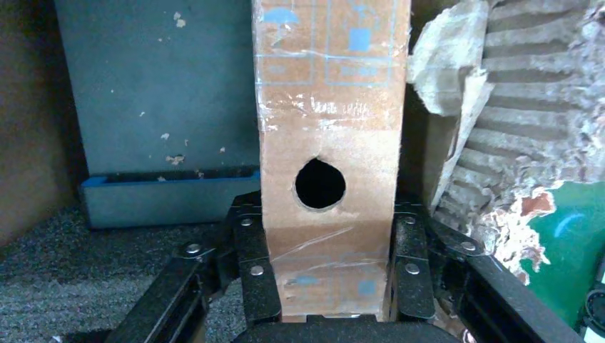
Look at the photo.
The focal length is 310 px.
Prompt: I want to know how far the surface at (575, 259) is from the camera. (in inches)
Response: The camera is separated from the surface at (575, 259) by 27.3 inches.

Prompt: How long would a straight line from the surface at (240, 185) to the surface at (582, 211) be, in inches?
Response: The surface at (240, 185) and the surface at (582, 211) are 30.1 inches apart.

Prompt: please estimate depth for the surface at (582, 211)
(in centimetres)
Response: In camera coordinates, the surface at (582, 211) has a depth of 65.6 centimetres.

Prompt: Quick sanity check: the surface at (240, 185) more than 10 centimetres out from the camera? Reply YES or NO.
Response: YES.

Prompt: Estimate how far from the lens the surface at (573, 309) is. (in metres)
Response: Measured from the camera, the surface at (573, 309) is 0.739 metres away.

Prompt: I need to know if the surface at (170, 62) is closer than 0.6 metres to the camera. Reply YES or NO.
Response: YES.

